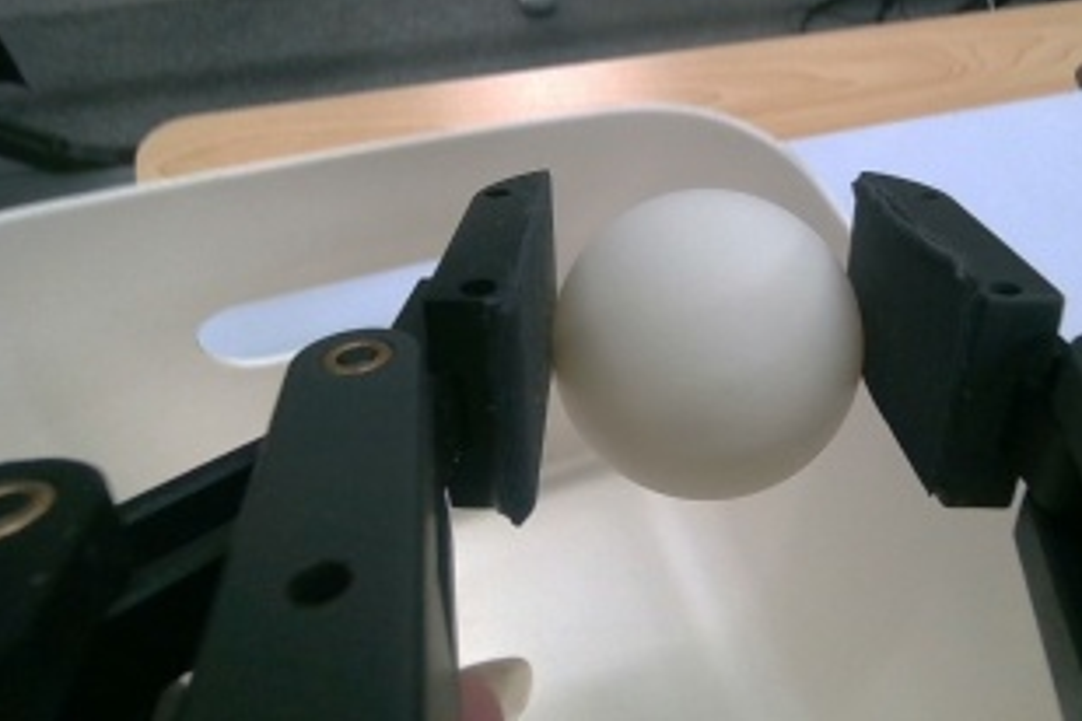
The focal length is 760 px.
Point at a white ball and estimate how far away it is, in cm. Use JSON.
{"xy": [709, 316], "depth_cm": 10.1}
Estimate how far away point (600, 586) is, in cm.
24.8
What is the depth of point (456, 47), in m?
1.428
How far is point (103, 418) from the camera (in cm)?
17.0
